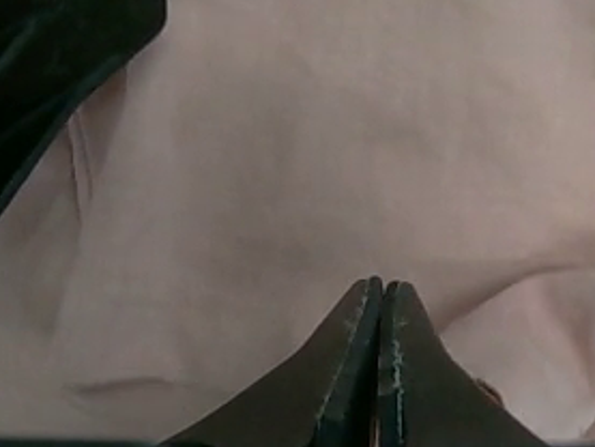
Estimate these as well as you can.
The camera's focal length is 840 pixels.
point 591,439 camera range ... 225 millimetres
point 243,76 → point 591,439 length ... 135 millimetres
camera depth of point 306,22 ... 205 millimetres
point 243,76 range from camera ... 207 millimetres
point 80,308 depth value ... 216 millimetres
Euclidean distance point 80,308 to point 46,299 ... 9 millimetres
